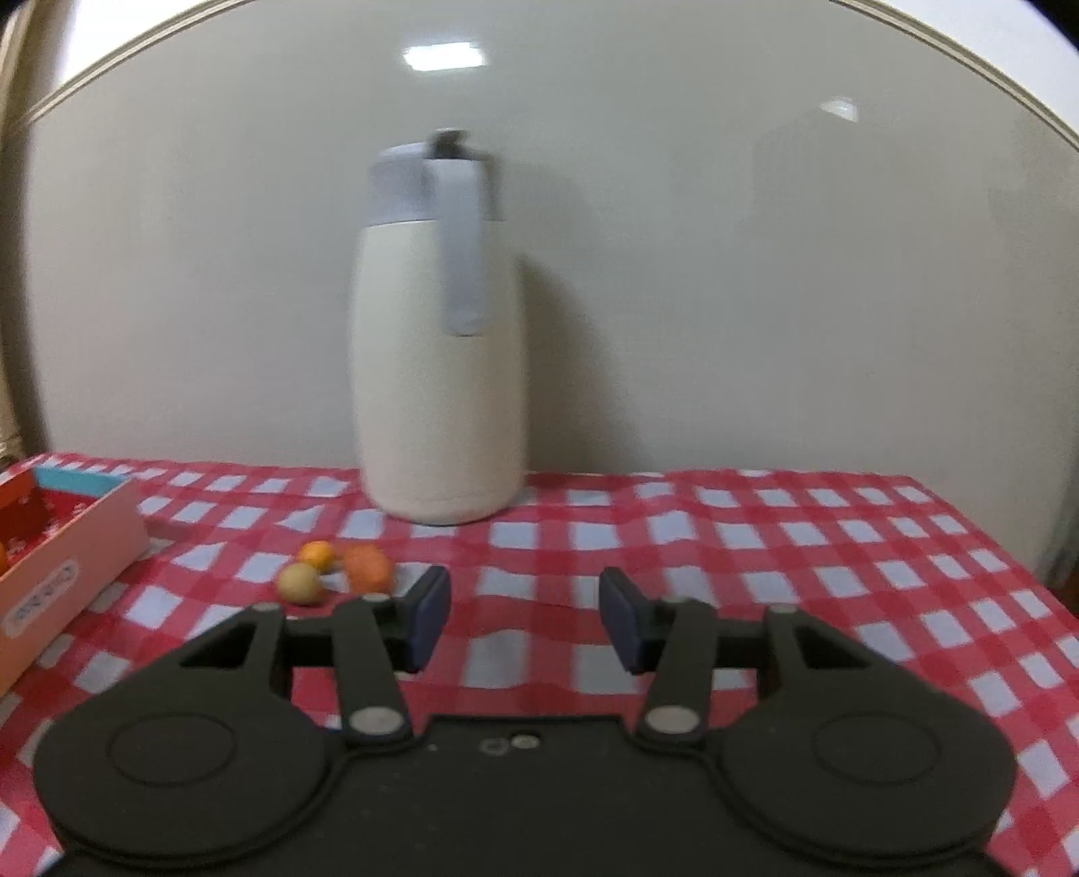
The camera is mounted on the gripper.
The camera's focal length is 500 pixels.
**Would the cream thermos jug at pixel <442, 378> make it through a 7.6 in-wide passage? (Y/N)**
Y

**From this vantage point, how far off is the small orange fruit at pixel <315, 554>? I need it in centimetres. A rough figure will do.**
29

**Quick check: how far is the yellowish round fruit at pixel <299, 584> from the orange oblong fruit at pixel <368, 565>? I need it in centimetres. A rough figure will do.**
4

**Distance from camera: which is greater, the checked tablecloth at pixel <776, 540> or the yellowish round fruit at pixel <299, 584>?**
checked tablecloth

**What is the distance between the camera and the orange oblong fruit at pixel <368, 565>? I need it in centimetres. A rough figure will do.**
28

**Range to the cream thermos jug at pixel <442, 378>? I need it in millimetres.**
319

